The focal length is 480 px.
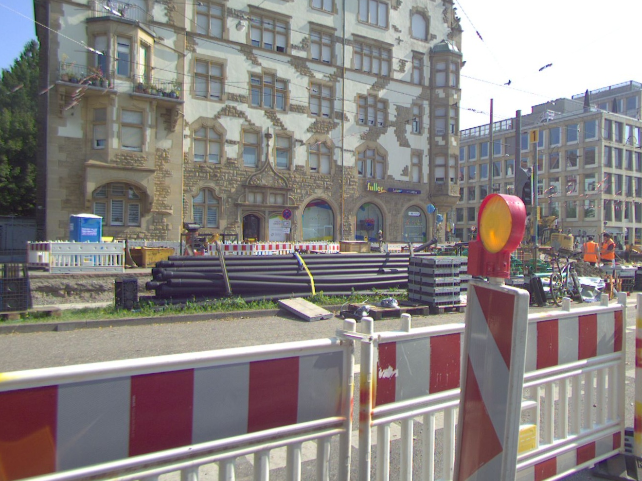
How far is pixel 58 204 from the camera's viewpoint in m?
24.0

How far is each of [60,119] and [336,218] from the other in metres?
17.3

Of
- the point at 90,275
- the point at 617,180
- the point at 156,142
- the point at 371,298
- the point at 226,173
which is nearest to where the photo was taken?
the point at 371,298

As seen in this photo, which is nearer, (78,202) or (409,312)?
(409,312)

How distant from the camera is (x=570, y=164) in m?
71.3

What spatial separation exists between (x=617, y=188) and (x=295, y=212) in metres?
60.9

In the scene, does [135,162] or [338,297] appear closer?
[338,297]

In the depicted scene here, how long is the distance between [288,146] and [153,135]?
8492 millimetres

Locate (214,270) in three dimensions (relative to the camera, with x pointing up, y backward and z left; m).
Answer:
(-0.48, -7.92, 1.76)

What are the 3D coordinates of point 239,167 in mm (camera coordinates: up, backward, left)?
(4261, -29086, 5008)

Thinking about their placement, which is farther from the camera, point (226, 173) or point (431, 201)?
point (431, 201)

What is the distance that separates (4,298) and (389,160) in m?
30.6

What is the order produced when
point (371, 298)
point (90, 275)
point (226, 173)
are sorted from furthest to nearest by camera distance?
point (226, 173) → point (90, 275) → point (371, 298)

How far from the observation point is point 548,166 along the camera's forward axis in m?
74.9

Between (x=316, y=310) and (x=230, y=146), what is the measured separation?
22658mm

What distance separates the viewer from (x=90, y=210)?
66.6ft

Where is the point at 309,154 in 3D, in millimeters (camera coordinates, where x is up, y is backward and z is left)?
(5514, -31858, 811)

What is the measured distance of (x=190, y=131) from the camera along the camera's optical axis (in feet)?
90.7

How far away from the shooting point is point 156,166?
26297mm

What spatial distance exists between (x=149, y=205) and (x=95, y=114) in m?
5.16

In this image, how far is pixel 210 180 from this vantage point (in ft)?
92.7

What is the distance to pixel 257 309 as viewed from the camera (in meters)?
7.89

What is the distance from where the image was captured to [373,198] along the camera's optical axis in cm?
3450
